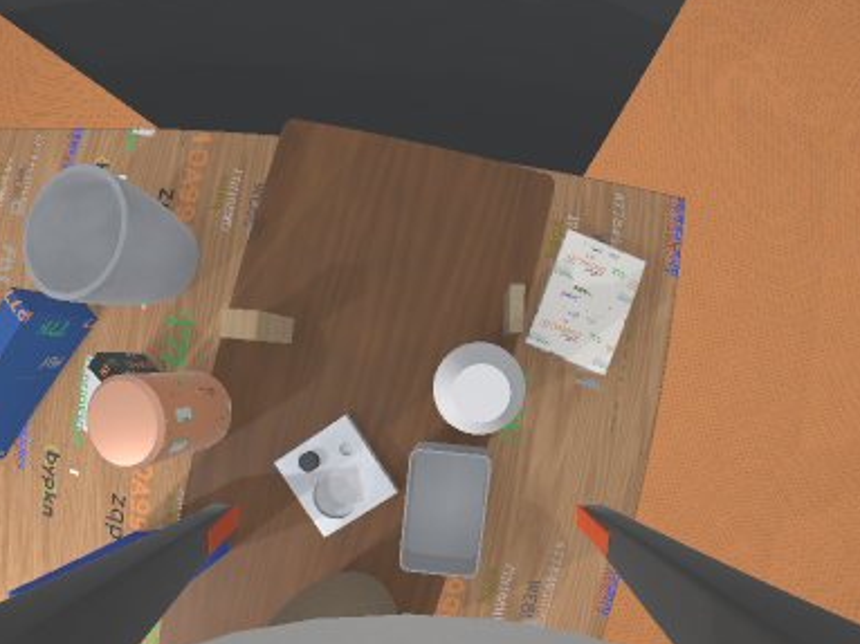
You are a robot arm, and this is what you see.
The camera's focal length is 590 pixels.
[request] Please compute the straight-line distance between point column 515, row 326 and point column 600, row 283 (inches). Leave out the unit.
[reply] 3.7
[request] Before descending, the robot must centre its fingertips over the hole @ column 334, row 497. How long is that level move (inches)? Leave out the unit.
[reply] 4.3
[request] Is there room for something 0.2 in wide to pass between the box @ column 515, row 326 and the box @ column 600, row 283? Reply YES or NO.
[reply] YES.
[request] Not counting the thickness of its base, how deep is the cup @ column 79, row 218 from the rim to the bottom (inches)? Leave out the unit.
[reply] 4.9
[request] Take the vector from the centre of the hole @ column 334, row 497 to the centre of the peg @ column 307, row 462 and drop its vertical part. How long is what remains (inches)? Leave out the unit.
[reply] 1.4
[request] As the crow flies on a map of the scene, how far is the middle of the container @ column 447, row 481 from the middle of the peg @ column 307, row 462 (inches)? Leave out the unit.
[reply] 4.4
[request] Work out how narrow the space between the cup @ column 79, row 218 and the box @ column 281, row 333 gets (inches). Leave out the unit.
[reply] 2.6
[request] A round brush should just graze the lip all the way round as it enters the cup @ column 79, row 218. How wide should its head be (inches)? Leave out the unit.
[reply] 3.5
